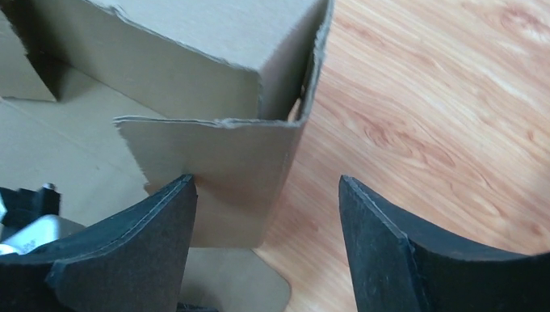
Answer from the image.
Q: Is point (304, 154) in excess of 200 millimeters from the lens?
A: Yes
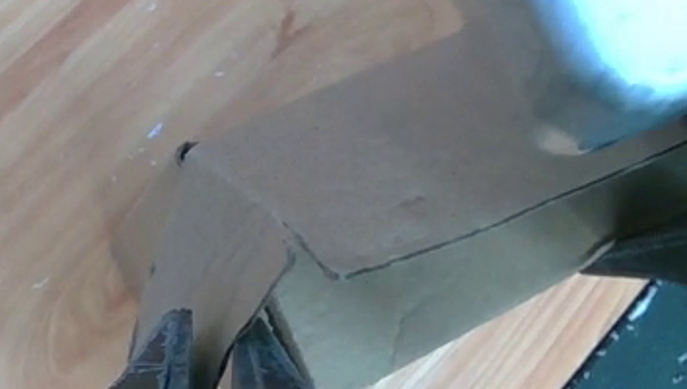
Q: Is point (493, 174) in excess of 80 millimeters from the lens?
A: Yes
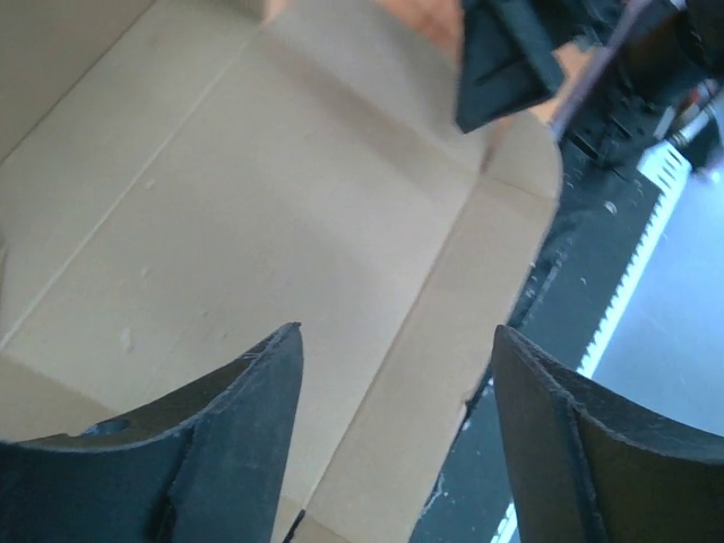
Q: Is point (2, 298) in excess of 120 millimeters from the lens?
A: Yes
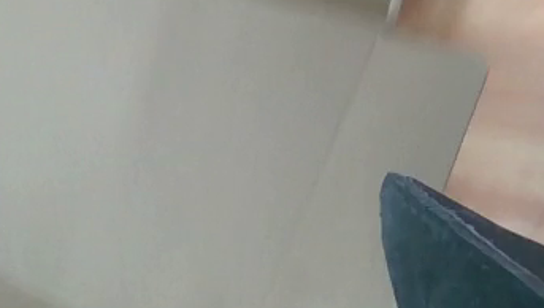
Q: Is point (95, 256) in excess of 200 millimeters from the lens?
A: Yes
